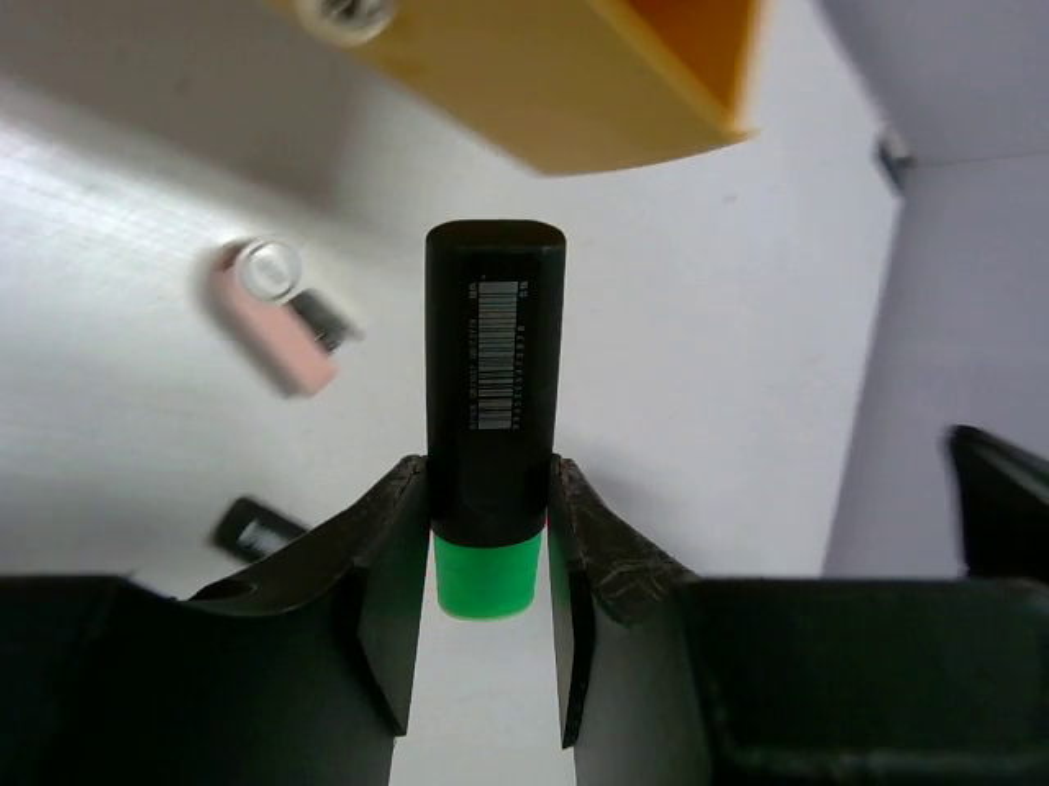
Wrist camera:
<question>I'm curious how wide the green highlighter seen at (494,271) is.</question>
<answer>1 inch</answer>
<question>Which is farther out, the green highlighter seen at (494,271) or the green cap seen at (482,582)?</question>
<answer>The green cap</answer>
